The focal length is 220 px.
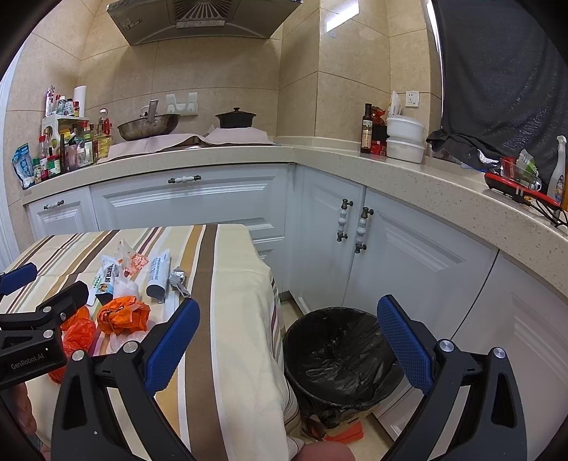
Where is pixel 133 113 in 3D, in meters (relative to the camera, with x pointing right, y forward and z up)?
(-0.873, 0.922, 0.688)

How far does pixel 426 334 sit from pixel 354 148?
1020mm

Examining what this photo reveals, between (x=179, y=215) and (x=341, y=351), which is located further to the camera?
(x=179, y=215)

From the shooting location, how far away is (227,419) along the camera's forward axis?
13.3 centimetres

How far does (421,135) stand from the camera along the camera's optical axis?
0.729m

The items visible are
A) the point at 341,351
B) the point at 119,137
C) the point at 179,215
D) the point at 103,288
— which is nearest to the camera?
the point at 103,288

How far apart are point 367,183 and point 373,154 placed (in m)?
0.554

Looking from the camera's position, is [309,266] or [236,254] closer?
[236,254]

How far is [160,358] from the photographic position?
65 mm

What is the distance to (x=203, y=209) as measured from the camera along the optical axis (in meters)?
0.772

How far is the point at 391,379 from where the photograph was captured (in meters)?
0.310

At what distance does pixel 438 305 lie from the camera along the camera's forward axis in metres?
0.325

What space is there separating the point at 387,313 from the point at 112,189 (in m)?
0.861

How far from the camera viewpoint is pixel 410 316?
0.391 metres

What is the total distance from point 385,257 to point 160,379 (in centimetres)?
48.8

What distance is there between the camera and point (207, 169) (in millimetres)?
720

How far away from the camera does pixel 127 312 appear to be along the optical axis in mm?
171

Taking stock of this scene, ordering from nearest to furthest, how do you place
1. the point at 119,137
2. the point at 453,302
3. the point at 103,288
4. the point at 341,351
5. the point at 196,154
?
the point at 103,288, the point at 453,302, the point at 341,351, the point at 196,154, the point at 119,137

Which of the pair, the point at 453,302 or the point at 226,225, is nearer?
the point at 453,302

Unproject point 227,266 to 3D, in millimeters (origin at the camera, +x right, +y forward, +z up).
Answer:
(-95, 362, -60)

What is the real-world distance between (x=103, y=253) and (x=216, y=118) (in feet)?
3.429

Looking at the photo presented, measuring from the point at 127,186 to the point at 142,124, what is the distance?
29.7 centimetres

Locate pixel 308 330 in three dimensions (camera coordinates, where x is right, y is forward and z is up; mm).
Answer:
(60, 498, -244)
